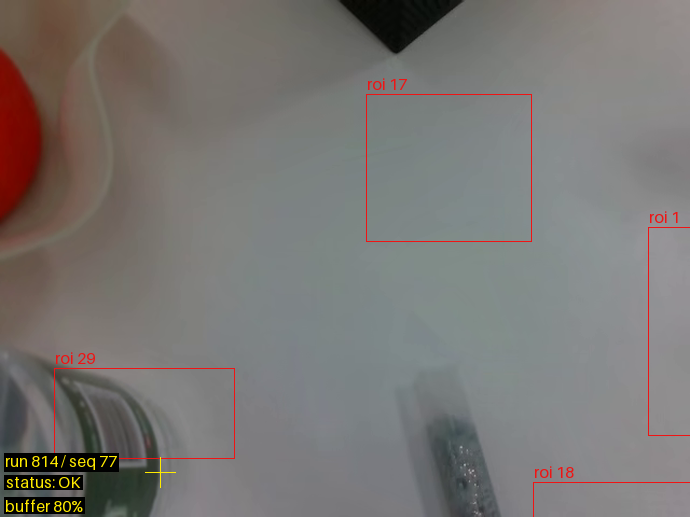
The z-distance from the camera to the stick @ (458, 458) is 20 centimetres.
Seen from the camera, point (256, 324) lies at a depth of 22 centimetres.
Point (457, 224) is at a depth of 23 centimetres.
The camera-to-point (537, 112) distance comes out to 24 centimetres.
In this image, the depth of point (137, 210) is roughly 23 centimetres.
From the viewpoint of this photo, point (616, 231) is 23 centimetres away.
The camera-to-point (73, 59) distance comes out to 24 centimetres.
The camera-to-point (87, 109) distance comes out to 24 centimetres.
